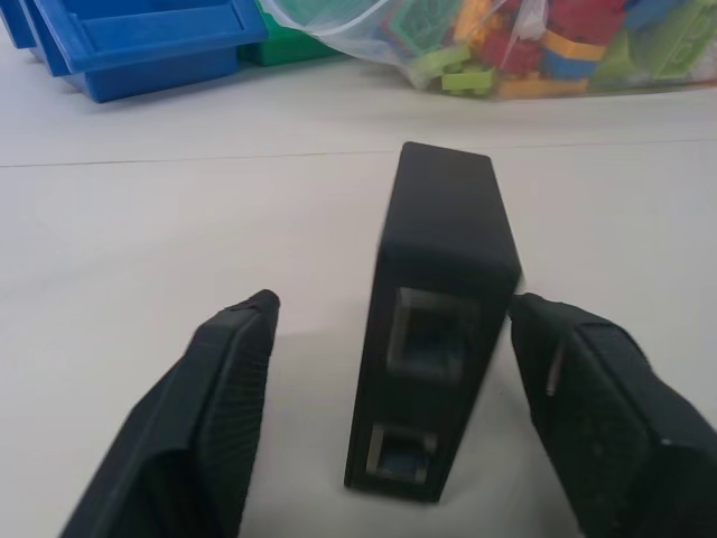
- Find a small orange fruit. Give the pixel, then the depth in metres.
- not in the image
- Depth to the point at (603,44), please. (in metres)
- about 0.267 meters
